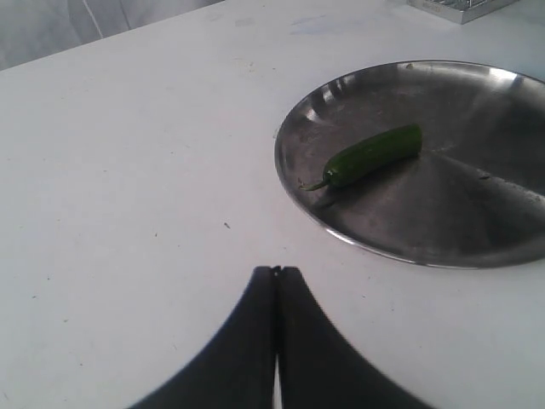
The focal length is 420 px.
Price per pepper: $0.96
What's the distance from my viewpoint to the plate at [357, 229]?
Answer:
304 millimetres
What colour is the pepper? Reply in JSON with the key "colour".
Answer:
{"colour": "green"}
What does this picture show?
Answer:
It shows a green pepper on a round metal plate on a white surface, with a dark gripper in the foreground.
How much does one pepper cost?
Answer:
One pepper costs $0.96.
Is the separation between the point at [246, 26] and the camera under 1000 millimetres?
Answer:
yes
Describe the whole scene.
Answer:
A round, shiny metal plate sits on a white surface with a few dark specks, and a single green pepper lies on it. The dark tip of a gripper pokes in from the bottom edge. Part of a grey metallic object can be seen at the top right.
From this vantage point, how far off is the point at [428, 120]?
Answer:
383 millimetres
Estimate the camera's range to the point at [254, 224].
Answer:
325 millimetres
